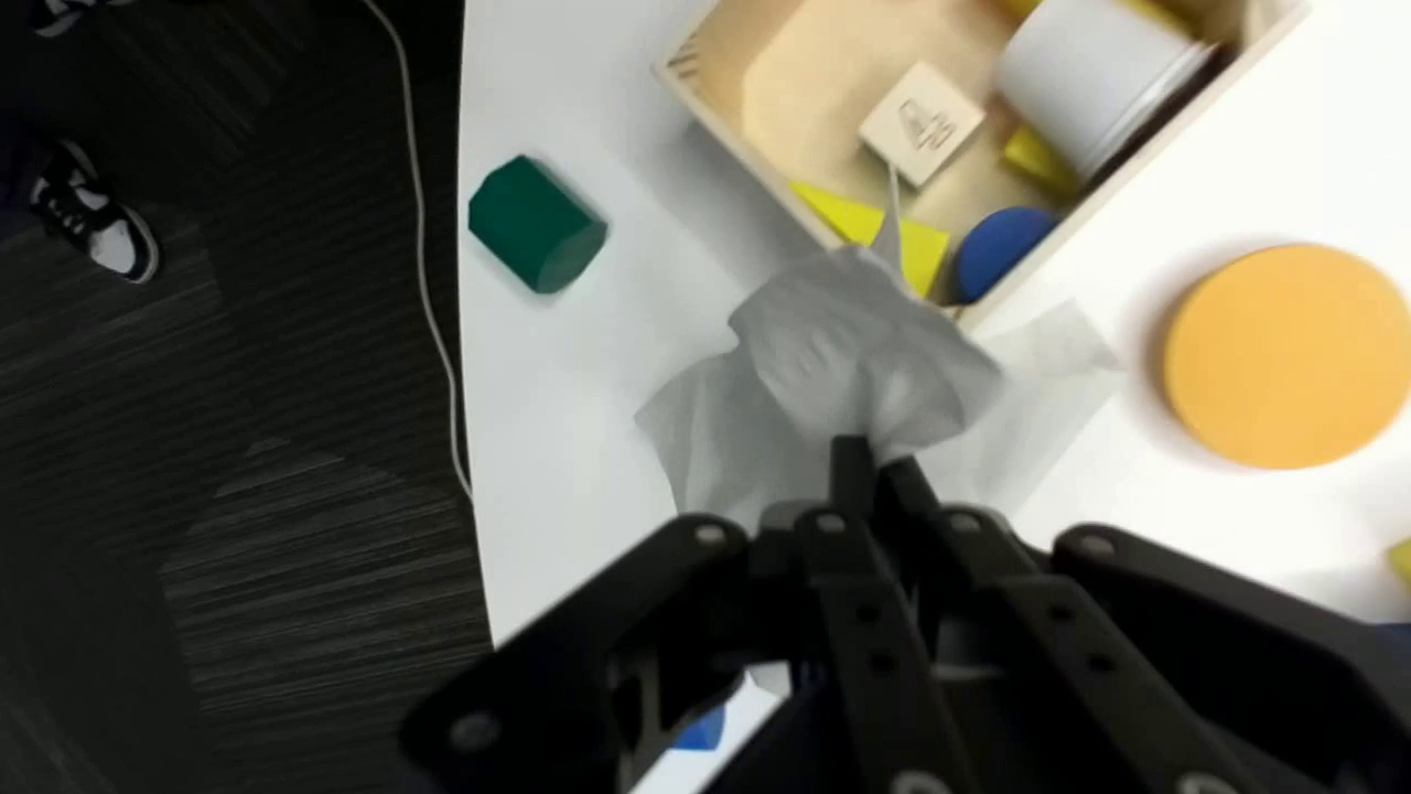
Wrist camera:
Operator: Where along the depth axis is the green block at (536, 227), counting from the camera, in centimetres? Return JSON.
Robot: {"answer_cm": 29.9}
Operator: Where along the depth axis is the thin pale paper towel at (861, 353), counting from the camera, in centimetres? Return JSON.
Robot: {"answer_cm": 17.0}
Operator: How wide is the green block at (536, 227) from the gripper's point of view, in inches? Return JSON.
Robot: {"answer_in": 1.5}
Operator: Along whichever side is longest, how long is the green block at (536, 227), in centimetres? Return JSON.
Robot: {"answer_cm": 5.2}
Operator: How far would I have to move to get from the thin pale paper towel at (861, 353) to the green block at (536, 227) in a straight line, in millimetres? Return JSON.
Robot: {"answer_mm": 169}
